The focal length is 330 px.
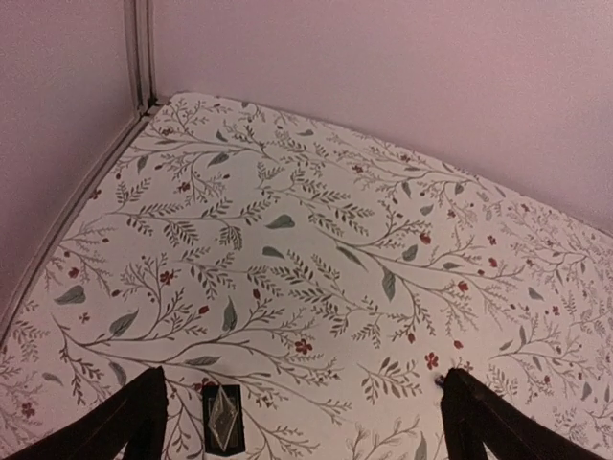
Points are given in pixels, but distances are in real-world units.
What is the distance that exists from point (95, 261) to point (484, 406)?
323 mm

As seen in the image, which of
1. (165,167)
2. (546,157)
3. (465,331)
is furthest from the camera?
(546,157)

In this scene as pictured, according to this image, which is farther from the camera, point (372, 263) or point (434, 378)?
point (372, 263)

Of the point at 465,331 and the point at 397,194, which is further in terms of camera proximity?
the point at 397,194

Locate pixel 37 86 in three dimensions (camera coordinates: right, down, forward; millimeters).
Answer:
(-275, -144, 240)

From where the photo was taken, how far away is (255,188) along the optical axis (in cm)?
36.8

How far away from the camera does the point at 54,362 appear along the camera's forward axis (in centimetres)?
20.6

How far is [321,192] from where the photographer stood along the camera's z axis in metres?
0.386

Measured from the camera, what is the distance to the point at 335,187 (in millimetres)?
396

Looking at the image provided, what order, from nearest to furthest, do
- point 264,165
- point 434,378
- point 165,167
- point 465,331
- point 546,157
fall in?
1. point 434,378
2. point 465,331
3. point 165,167
4. point 264,165
5. point 546,157

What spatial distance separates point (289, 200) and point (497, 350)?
29.1cm

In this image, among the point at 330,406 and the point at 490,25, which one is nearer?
the point at 330,406

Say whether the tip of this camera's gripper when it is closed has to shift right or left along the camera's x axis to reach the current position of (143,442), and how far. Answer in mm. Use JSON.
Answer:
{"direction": "left", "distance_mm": 49}

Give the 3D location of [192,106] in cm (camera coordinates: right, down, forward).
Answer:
(-16.3, -17.5, 44.2)

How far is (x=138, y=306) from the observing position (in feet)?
0.849

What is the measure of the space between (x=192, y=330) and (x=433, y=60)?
1.390ft

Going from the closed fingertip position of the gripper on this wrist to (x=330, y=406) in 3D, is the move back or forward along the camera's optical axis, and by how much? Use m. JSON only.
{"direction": "forward", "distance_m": 0.148}

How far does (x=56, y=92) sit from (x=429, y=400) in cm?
49.9

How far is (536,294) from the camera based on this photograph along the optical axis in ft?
1.177

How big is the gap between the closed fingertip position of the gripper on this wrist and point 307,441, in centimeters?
17.4

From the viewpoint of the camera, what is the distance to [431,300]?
1.064ft

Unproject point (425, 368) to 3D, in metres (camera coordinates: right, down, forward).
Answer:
(0.116, 0.136, 0.276)

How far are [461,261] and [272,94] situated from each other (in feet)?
1.144

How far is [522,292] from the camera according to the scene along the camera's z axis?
0.356 m

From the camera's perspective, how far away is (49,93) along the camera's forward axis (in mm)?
261

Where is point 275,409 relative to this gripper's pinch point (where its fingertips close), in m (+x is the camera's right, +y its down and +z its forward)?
(-0.023, 0.095, 0.139)

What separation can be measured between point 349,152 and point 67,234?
0.367 metres
